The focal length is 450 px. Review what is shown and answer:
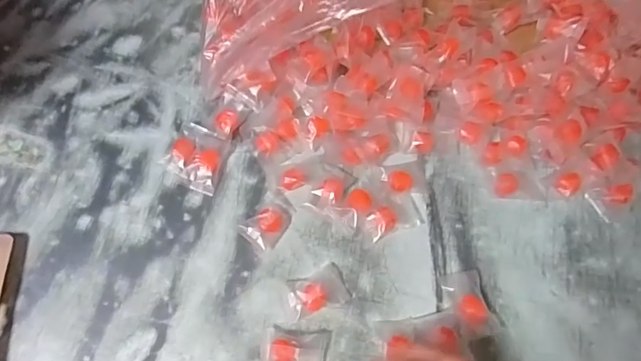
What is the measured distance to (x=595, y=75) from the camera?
1.383ft

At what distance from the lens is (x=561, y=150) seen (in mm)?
398

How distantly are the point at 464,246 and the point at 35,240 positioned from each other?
377 millimetres

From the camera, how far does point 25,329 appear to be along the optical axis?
0.36 m

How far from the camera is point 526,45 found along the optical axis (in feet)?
1.53

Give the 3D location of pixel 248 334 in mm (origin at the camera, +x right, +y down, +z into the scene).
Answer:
(-58, 124, 361)

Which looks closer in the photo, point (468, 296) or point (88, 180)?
point (468, 296)

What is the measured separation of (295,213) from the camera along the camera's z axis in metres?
0.40

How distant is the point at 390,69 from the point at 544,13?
0.18 meters

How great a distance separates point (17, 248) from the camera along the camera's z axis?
384 millimetres

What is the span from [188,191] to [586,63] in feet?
1.29

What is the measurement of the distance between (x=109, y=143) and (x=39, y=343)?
183mm

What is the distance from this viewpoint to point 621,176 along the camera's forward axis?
1.309 feet

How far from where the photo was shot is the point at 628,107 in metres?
0.42

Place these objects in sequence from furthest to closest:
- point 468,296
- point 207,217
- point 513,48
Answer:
point 513,48, point 207,217, point 468,296

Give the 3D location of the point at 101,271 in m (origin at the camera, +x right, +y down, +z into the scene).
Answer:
(-0.186, 0.078, 0.378)

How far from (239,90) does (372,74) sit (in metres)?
0.13

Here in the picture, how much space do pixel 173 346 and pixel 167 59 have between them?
0.29 m

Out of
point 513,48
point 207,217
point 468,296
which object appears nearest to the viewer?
point 468,296

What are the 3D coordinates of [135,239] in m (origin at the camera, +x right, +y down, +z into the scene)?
(-0.163, 0.052, 0.392)

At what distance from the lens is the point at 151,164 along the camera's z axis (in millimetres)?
419

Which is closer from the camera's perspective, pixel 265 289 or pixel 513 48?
pixel 265 289
